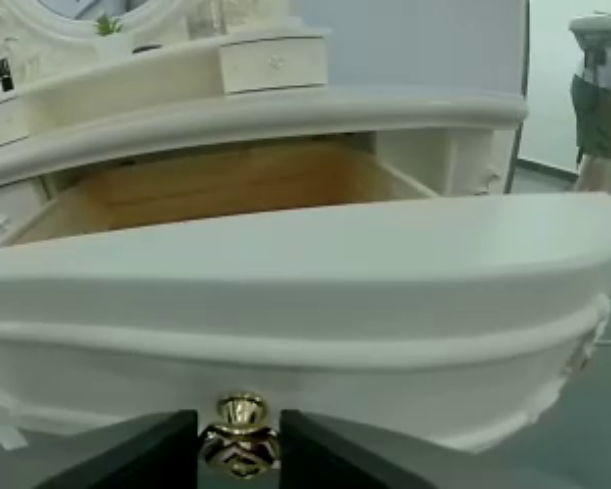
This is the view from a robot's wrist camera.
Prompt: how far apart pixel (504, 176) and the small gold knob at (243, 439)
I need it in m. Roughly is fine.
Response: 0.36 m

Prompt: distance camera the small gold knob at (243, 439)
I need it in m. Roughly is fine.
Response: 0.09 m

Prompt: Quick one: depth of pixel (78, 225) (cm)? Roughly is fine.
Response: 24 cm

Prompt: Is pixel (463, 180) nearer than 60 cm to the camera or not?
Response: yes

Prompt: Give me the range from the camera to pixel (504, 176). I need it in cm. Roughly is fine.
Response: 32 cm

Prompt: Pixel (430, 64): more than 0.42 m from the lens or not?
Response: yes

